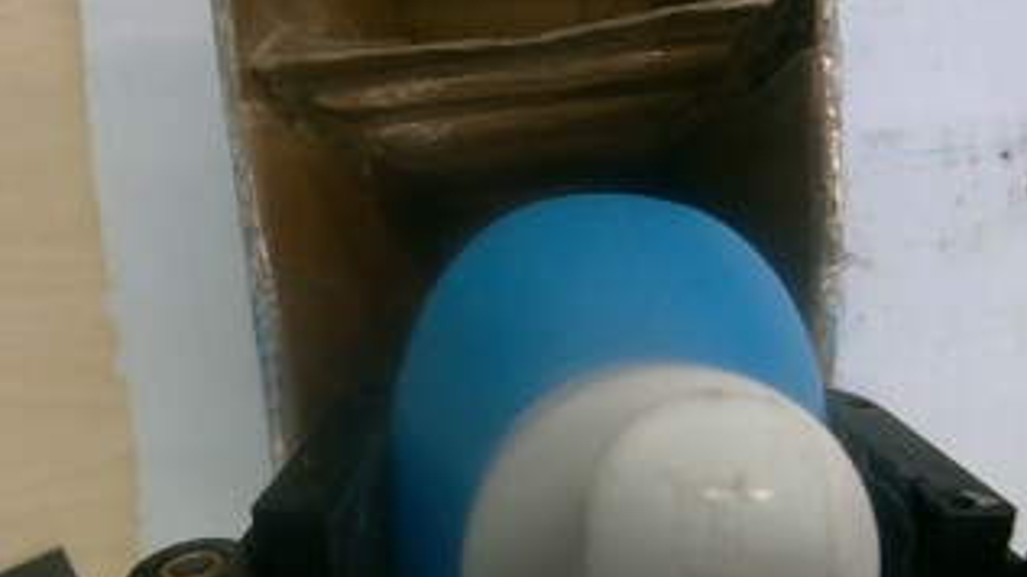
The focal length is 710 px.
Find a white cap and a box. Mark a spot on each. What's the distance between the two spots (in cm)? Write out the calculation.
White cap: at (669, 568), depth ≈ 5.8 cm
Box: at (435, 108), depth ≈ 16.8 cm
Difference across the image ≈ 8.8 cm
Depth difference = 16.8 - 5.8 = 11.0 cm
Total distance = √(difference across the image² + depth difference²) = √(8.8² + 11.0²) = 14.1 cm
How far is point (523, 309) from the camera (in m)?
0.08
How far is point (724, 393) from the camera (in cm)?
6.4
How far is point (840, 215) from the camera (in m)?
0.12
